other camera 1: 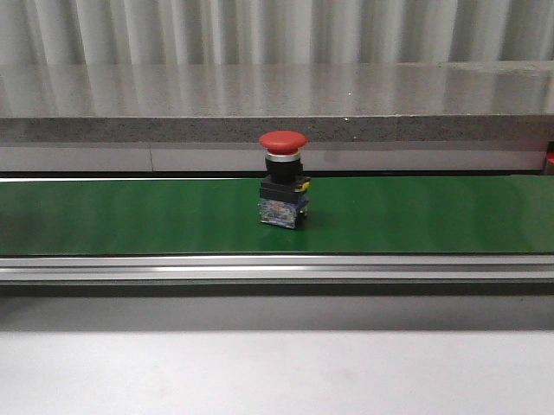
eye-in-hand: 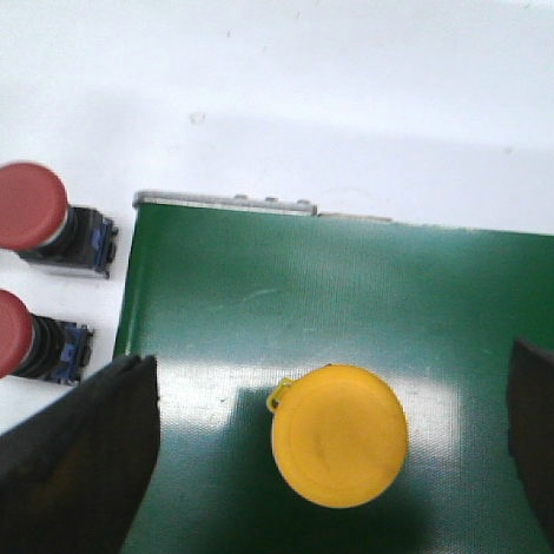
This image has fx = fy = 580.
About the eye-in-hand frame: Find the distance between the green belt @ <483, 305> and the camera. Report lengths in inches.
The estimated depth of the green belt @ <483, 305> from the camera is 9.5 in.
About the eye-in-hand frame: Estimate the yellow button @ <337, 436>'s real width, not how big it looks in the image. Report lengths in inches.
Measured across, the yellow button @ <337, 436> comes to 1.4 in.
